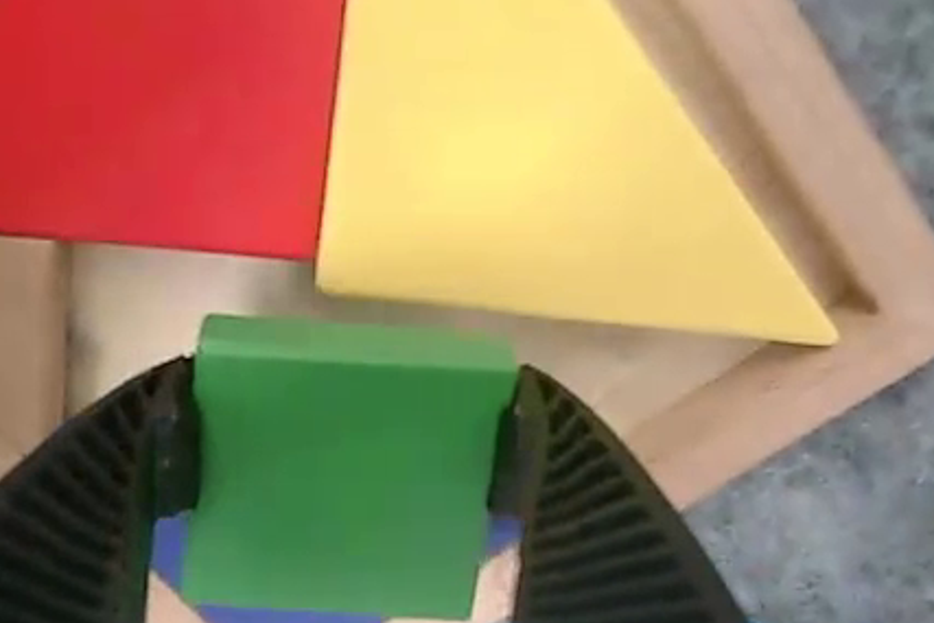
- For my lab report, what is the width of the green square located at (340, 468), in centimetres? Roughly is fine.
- 3 cm
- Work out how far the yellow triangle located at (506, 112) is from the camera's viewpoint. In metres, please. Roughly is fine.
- 0.12 m
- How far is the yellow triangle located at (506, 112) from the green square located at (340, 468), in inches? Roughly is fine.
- 2 in
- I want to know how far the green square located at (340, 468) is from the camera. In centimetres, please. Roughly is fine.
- 11 cm
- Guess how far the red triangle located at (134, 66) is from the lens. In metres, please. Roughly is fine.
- 0.12 m
